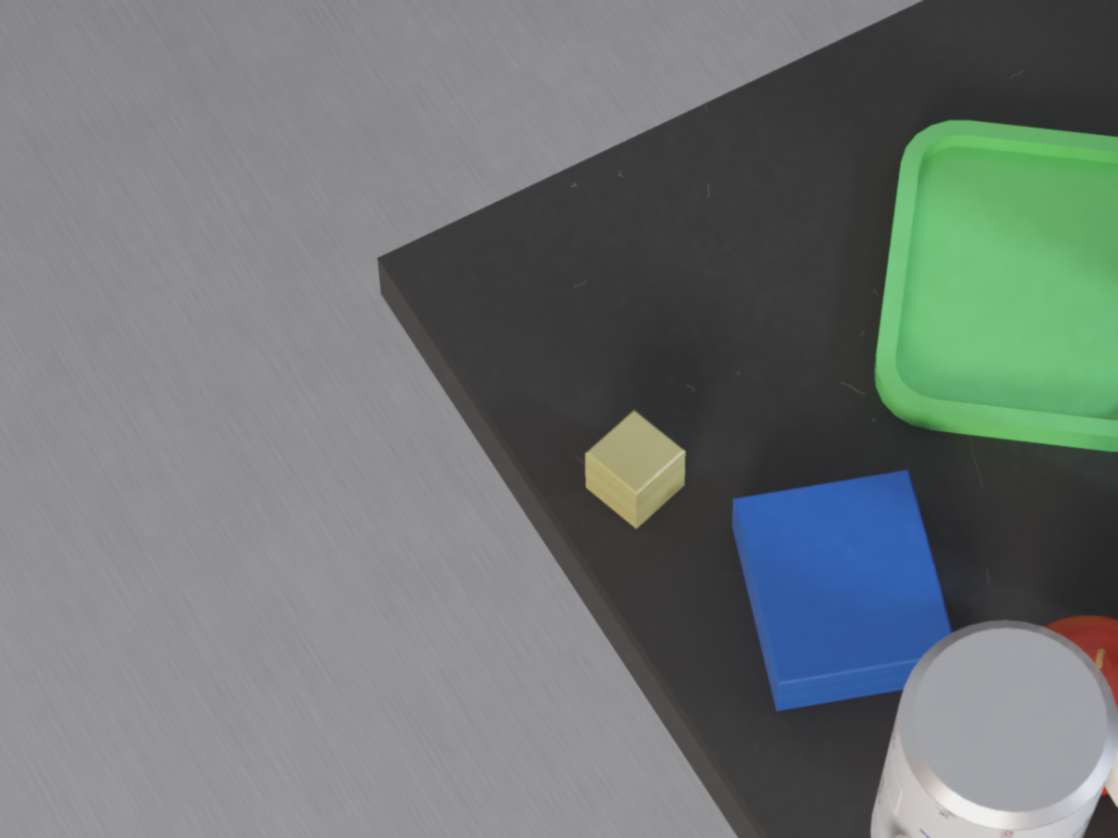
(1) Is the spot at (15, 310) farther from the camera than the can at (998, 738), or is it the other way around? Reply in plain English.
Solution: The spot at (15, 310) is farther.
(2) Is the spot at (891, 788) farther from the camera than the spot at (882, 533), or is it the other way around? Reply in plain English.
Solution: The spot at (882, 533) is farther.
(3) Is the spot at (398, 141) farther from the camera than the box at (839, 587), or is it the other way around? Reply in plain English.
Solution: The spot at (398, 141) is farther.
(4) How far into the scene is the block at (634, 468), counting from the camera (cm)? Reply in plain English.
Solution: 146 centimetres or so.
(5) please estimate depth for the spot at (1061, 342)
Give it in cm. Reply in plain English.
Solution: The depth is 151 centimetres.
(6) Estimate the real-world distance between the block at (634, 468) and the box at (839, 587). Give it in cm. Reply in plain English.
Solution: It's about 9 centimetres.
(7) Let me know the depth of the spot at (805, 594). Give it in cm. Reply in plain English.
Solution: Maybe 143 centimetres.
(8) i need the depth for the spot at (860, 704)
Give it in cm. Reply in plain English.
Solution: Depth: 143 centimetres.
